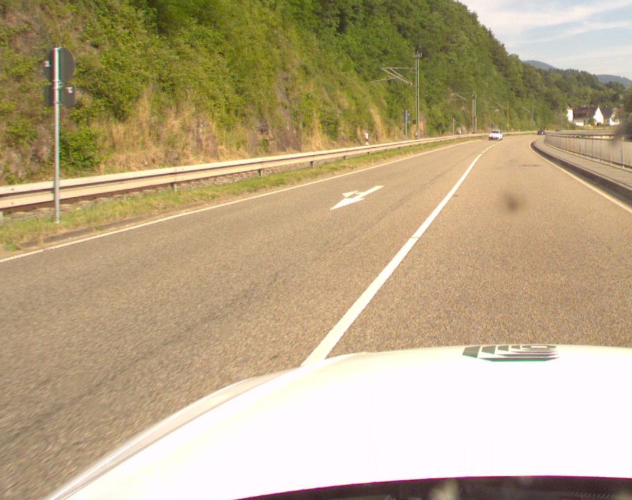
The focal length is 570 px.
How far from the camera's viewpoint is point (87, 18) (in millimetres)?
24492

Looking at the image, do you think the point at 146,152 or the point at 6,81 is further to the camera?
the point at 146,152

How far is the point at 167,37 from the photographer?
1184 inches

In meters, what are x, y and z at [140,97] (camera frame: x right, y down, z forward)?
(-6.65, -6.10, 25.42)

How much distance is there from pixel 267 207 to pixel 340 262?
5678 mm

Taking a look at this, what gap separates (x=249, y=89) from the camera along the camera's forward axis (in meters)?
36.3

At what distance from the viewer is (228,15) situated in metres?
38.1

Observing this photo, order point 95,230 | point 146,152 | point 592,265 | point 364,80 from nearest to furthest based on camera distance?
1. point 592,265
2. point 95,230
3. point 146,152
4. point 364,80

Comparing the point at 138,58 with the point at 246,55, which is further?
the point at 246,55

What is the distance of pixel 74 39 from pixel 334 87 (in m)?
33.3

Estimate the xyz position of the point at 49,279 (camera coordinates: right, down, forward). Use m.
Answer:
(-2.57, 0.21, 7.29)

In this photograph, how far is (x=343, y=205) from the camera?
1226 centimetres

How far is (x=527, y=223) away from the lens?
8.90 meters

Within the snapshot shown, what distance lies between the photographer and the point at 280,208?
39.6 feet

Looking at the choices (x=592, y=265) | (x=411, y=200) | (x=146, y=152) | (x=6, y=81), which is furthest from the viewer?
(x=146, y=152)

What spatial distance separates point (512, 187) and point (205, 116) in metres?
20.1

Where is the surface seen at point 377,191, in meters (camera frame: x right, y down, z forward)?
(1.56, -1.40, 14.86)

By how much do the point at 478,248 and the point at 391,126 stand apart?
67039 mm

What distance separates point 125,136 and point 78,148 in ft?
7.70

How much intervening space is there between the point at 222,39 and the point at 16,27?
47.1 ft

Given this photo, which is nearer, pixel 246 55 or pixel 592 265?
pixel 592 265

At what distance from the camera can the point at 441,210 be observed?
10792 mm

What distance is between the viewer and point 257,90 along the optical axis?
122 feet
